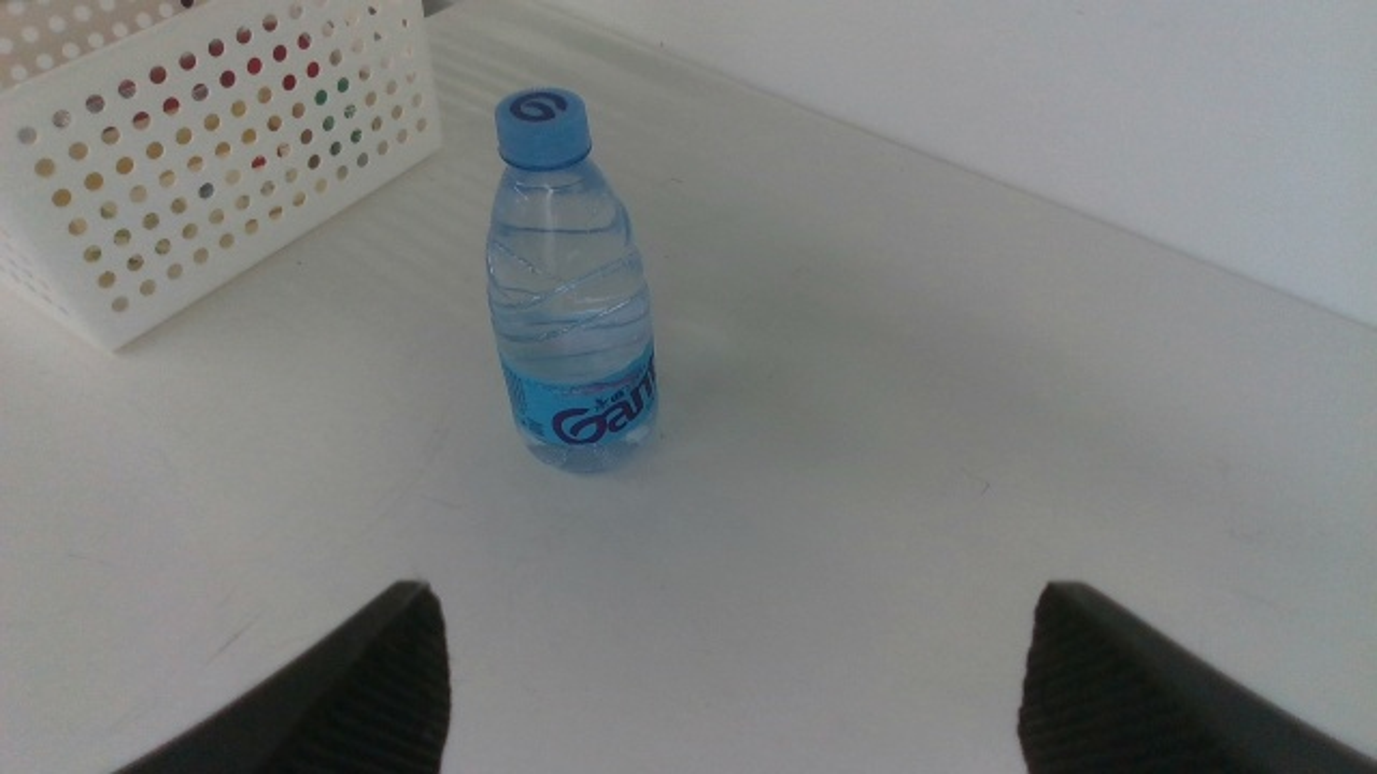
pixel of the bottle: 573,291
